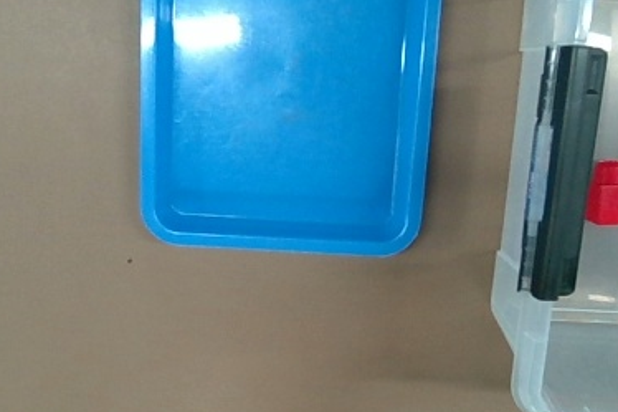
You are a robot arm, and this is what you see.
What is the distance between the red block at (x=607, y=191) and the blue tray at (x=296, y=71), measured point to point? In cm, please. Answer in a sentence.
In the real scene, the red block and the blue tray are separated by 30.2 cm, point to point.
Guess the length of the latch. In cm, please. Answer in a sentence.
Taking its longest dimension, the latch measures about 17.8 cm.
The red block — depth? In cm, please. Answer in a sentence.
The z-distance from the camera to the red block is 57.4 cm.
